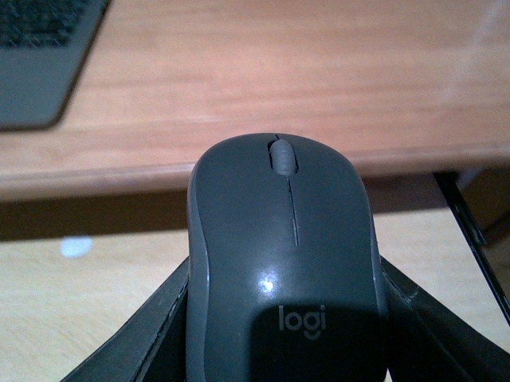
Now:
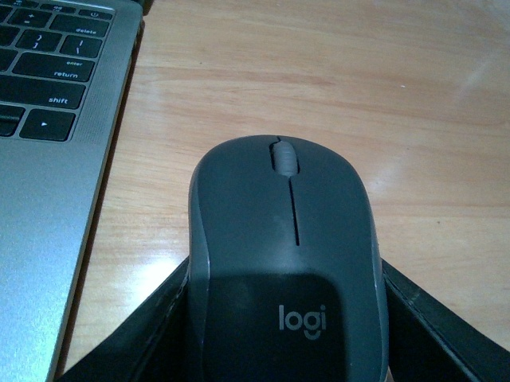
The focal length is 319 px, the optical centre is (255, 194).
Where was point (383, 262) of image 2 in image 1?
on the gripper
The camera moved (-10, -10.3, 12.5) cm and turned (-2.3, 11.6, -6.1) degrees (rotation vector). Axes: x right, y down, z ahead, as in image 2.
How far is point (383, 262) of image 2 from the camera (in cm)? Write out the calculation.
Match in image 1: it moves with the camera, so can't triangulate
Estimated depth: about 9.4 cm
